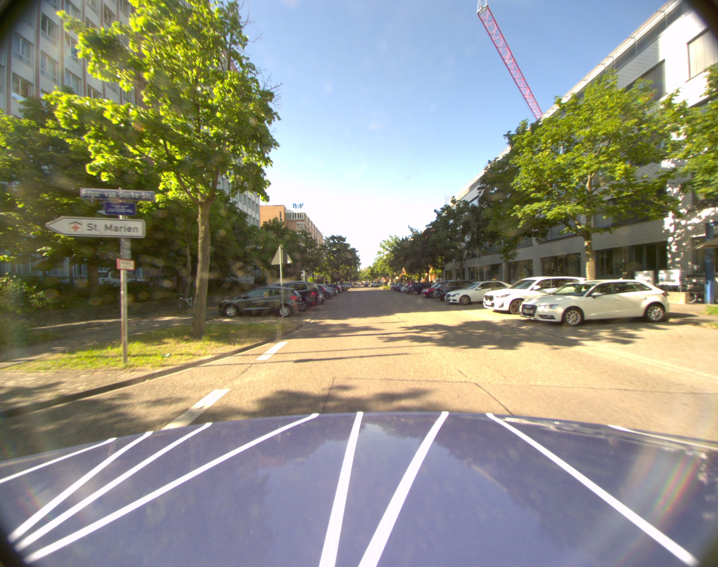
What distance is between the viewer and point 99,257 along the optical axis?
13.2 metres

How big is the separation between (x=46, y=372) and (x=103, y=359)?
86 centimetres

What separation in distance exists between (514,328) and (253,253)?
2096 cm

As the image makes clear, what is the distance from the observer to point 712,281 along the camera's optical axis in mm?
12732

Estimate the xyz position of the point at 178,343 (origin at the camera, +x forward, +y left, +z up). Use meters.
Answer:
(6.86, 4.94, -1.57)

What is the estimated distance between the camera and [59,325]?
33.8 ft

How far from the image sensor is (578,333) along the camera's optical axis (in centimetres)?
754

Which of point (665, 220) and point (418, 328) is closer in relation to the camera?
point (418, 328)

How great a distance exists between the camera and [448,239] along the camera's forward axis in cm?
3389

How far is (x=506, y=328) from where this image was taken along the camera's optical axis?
338 inches

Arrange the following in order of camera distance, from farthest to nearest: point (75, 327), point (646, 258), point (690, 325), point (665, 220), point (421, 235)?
1. point (421, 235)
2. point (646, 258)
3. point (665, 220)
4. point (75, 327)
5. point (690, 325)

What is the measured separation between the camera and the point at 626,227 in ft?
55.1

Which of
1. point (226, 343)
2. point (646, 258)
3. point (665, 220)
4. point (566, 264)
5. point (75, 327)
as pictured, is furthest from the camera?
point (566, 264)

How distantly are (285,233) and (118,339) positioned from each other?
35329mm

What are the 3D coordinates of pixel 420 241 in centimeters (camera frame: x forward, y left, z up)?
(3820, -902, 682)

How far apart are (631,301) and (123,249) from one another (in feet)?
74.8

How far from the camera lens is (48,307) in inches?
419

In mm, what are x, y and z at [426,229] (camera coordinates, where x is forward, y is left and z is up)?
(37891, -9942, 8519)

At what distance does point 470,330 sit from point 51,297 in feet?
61.3

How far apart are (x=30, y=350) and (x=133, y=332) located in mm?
2217

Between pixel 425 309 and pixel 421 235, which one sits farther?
pixel 421 235

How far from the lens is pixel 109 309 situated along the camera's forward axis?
12734 millimetres

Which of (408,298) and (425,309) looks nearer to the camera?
(425,309)
